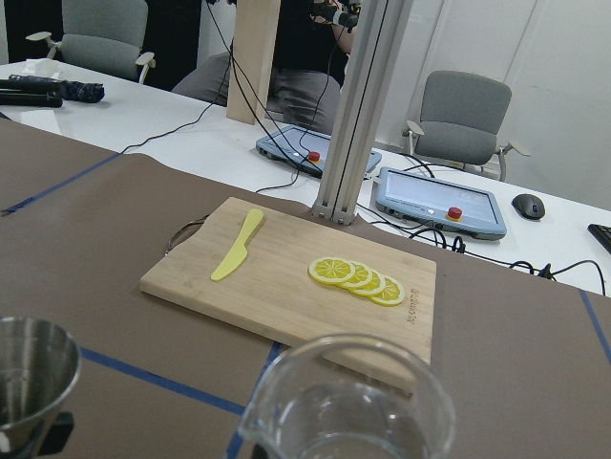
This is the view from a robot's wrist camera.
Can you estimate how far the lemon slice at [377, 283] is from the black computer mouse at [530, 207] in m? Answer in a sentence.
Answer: A string stretched from the black computer mouse at [530, 207] to the lemon slice at [377, 283] would measure 0.777 m.
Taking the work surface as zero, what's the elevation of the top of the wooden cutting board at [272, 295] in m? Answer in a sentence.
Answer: The top of the wooden cutting board at [272, 295] is 0.019 m above the work surface.
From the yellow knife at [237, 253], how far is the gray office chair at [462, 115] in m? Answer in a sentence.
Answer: The distance from the yellow knife at [237, 253] to the gray office chair at [462, 115] is 1.984 m.
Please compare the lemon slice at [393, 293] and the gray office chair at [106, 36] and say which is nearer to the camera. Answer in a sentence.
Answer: Between the lemon slice at [393, 293] and the gray office chair at [106, 36], the one that comes first in depth is the lemon slice.
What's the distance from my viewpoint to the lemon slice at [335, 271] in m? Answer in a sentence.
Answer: The lemon slice at [335, 271] has a depth from the camera of 0.561 m.
